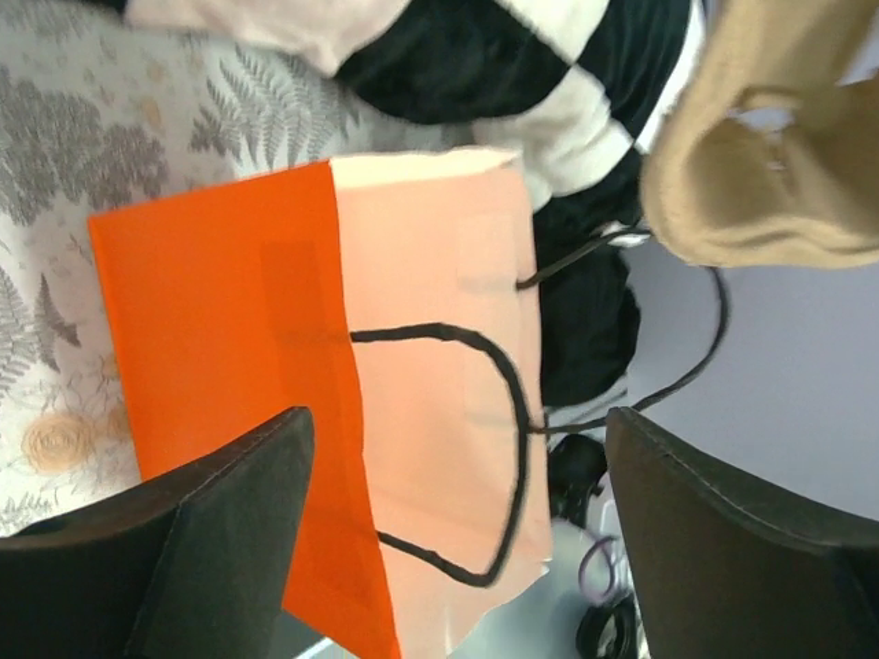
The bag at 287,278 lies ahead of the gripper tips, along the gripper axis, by 9cm.
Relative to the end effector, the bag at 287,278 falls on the left.
